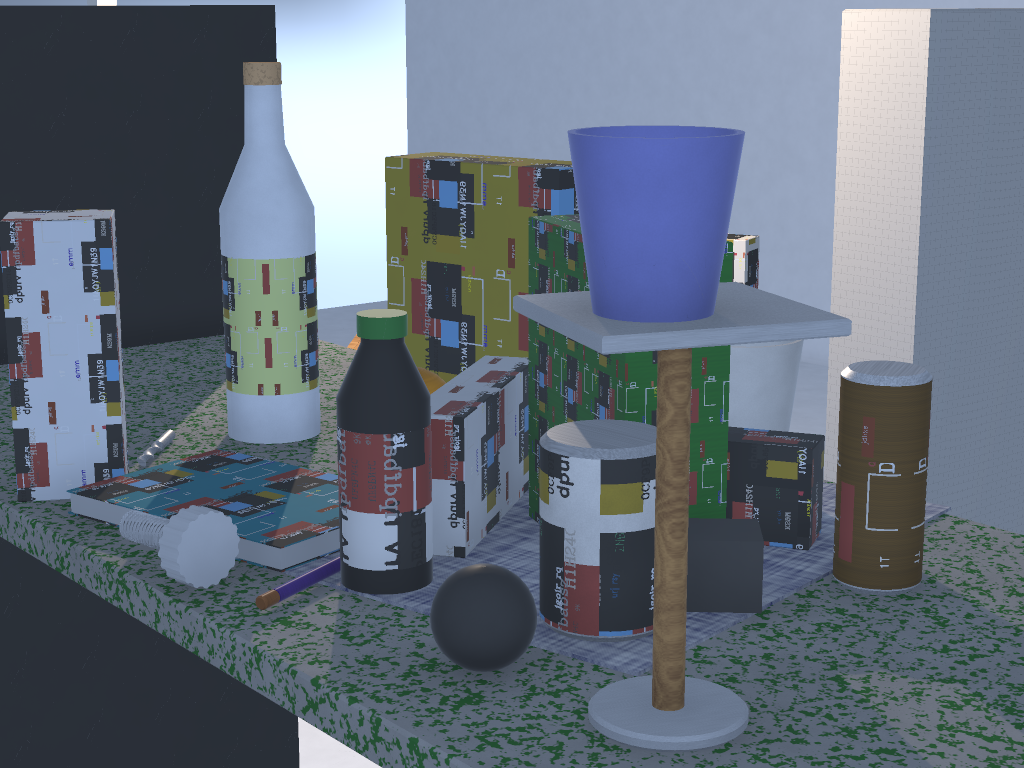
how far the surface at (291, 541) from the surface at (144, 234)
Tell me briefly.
Approximately 30.2 inches.

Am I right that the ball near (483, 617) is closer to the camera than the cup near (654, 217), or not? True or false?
false

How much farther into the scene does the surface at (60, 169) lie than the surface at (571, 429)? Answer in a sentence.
The gap is 28.4 inches.

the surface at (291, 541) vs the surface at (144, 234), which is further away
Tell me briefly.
the surface at (144, 234)

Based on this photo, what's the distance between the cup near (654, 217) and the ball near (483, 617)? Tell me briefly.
Estimated: 9.7 inches.

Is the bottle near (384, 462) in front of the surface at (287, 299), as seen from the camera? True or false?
true

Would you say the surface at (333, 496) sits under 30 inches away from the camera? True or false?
false

